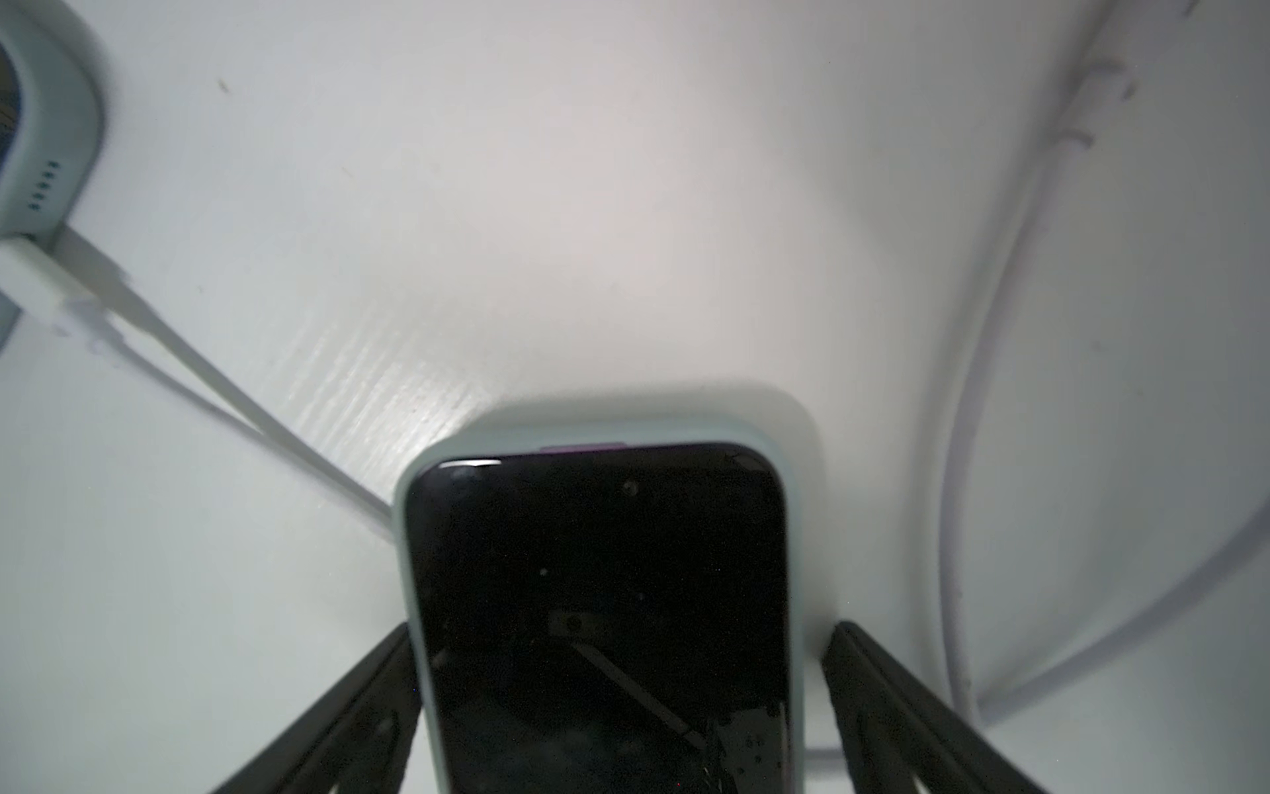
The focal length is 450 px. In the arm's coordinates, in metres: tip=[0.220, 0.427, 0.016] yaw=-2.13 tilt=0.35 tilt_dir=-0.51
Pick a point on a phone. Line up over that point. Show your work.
Phone: pixel (597, 574)
Spot straight below the gripper: (627, 644)
Error right in the picture ≈ -0.006 m
Error up in the picture ≈ 0.020 m
Picture right, in the arm's axes = (cos(yaw), sin(yaw)) = (cos(-2.13), sin(-2.13)) = (-0.531, -0.848)
Picture up, in the arm's axes = (-sin(yaw), cos(yaw)) = (0.848, -0.531)
Move = error right × picture right + error up × picture up = -0.006 × (-0.531, -0.848) + 0.020 × (0.848, -0.531) = (0.020, -0.006) m
New position = tip + move = (0.220, 0.427) + (0.020, -0.006) = (0.240, 0.421) m
Distance to move = √(0.020² + (-0.006)²) = 0.021 m
Lined up already (within 0.02 m)? 0.021 ≥ 0.02, so no
